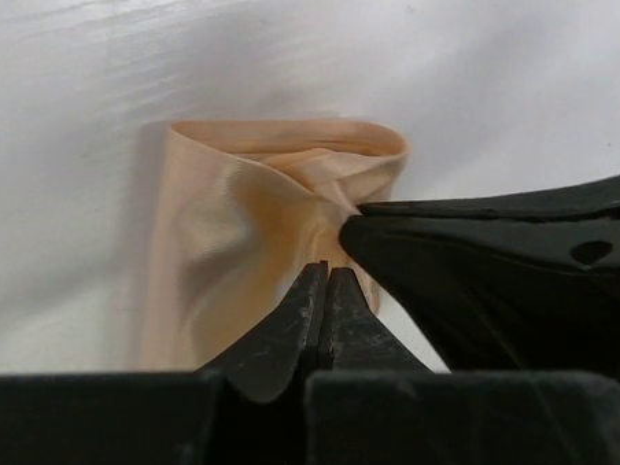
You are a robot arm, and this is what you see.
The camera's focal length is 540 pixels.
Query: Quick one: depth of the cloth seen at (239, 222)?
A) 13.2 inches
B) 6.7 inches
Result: B
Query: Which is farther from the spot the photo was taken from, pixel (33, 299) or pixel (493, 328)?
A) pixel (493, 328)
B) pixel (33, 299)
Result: B
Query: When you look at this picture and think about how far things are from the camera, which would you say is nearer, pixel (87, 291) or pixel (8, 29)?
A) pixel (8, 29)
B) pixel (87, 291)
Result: A
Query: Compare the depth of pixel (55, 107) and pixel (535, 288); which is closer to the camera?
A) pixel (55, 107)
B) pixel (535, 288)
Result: B
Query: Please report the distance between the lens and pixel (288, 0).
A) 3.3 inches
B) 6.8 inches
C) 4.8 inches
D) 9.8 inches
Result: B
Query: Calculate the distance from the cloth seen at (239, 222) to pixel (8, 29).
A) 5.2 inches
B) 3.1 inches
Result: B
